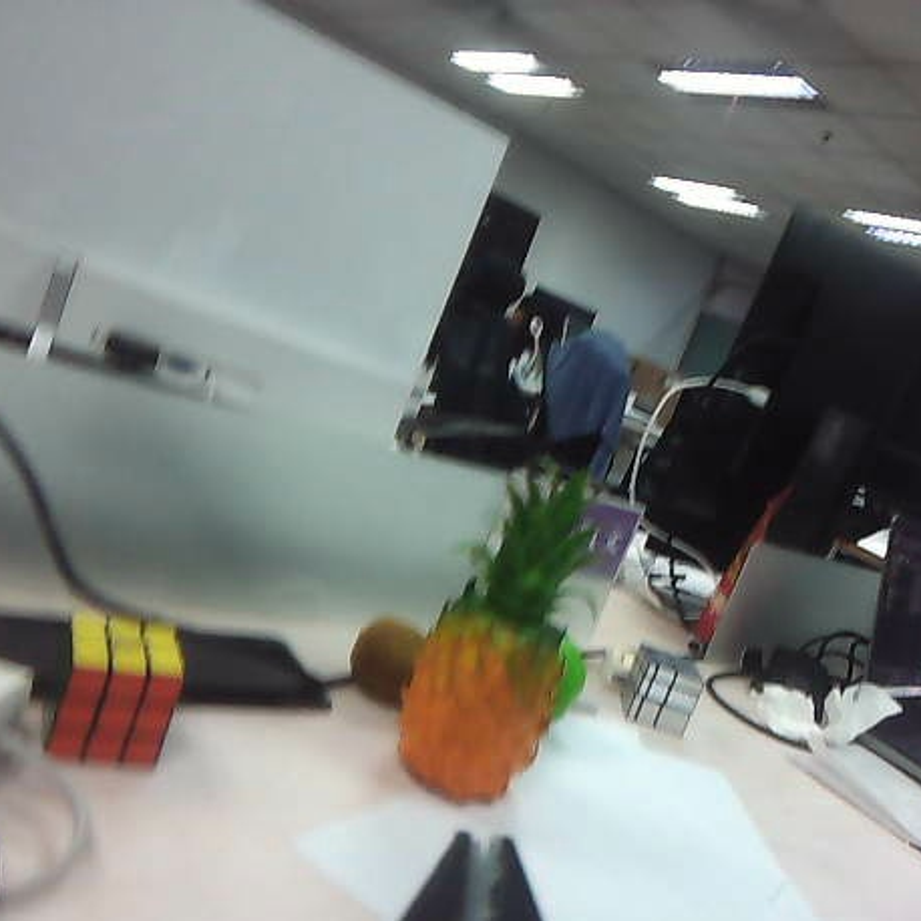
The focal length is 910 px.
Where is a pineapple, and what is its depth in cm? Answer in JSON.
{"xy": [481, 692], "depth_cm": 57.9}
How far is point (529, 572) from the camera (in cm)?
60.4
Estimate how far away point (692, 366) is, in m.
6.106
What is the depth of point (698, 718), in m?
0.928
